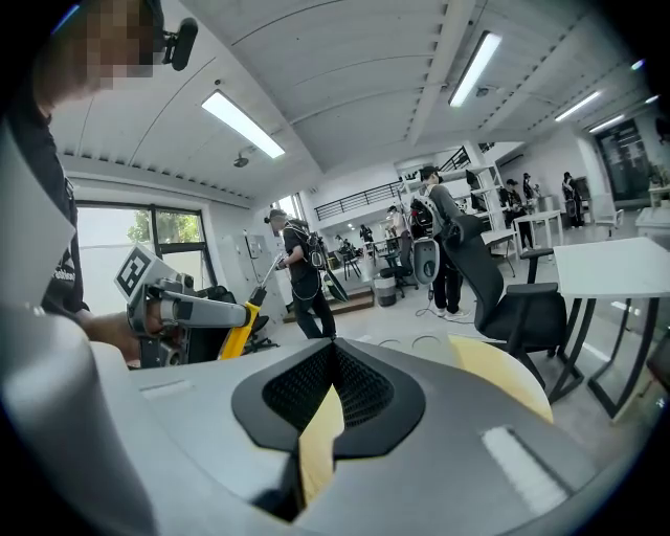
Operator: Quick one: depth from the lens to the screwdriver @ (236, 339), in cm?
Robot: Maybe 15.3cm.
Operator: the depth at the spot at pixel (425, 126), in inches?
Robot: Around 83.7in.
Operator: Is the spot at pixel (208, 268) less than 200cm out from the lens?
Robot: No.
